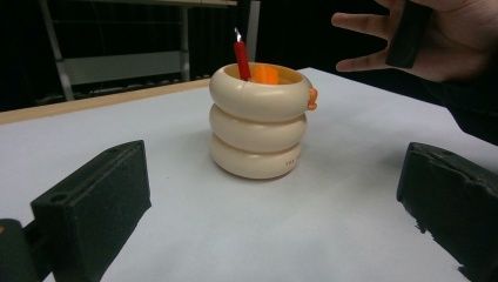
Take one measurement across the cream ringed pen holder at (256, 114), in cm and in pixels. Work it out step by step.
Actual span: about 9.4 cm
Edge pixels: (210, 121), (305, 121)
Span in the image = 305 - 210 = 95 px
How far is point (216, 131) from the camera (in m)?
0.254
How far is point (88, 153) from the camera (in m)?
0.279
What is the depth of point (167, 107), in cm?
40.3
